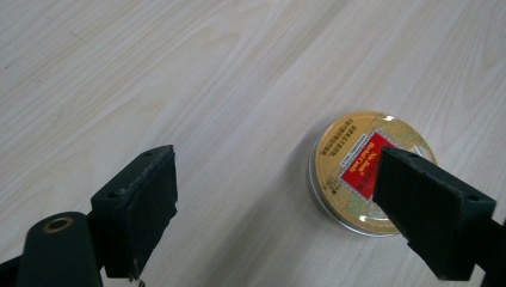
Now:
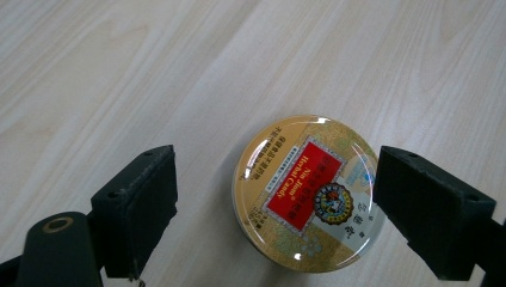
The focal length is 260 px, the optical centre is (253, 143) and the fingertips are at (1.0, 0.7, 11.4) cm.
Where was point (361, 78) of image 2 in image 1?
[412, 91]
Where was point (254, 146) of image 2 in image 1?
[332, 130]
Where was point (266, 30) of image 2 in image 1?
[334, 46]
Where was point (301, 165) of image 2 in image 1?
[368, 149]
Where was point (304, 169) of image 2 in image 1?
[371, 153]
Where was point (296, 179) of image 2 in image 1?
[364, 160]
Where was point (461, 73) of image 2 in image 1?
[500, 96]
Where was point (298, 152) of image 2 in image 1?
[367, 139]
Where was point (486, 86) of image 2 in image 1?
out of view
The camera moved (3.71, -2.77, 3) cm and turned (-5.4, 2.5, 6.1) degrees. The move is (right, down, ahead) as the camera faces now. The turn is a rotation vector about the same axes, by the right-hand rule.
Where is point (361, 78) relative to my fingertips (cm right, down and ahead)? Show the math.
Match in image 1: (412, 91)
Lens distortion: small
Corrected for the turn = (412, 91) rotated by (5.4, -2.5, -6.1) degrees = (393, 50)
Shift in x = 393 - 361 = 32 px
Pixels from centre = 393 - 253 = 140 px
Depth = (focal length * move right - pixels from centre * move ahead) / shift = (260 * 3.71 - 140 * 3) / 32 = (964.6 - 420) / 32 = 544.6 / 32 = 17.0 cm
Right of the camera = (x - centre x) * depth / focal length = (361 - 253) * 17.0 / 260 = 7.1 cm
Down from the camera = (y - centre y) * depth / focal length = (78 - 143) * 17.0 / 260 = -4.2 cm
From the fingertips = (right, down, depth) - fingertips = (7.1, -4.2, 17.0) - (1.0, 0.7, 11.4) = (6.1, -4.9, 5.6) cm
Between the fingers? no
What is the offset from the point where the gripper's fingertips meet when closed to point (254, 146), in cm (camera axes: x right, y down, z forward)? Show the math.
Match in image 1: (332, 130)
Lens distortion: small
Corrected for the turn = (332, 130) rotated by (5.4, -2.5, -6.1) degrees = (317, 98)
Shift in x = 317 - 254 = 63 px
Pixels from centre = 317 - 253 = 64 px
Depth = (focal length * move right - pixels from centre * move ahead) / shift = (260 * 3.71 - 64 * 3) / 63 = (964.6 - 192) / 63 = 772.6 / 63 = 12.3 cm
Right of the camera = (x - centre x) * depth / focal length = (254 - 253) * 12.3 / 260 = 0.0 cm
Down from the camera = (y - centre y) * depth / focal length = (146 - 143) * 12.3 / 260 = 0.1 cm
From the fingertips = (right, down, depth) - fingertips = (0.0, 0.1, 12.3) - (1.0, 0.7, 11.4) = (-1.0, -0.6, 0.9) cm
Between the fingers? maybe
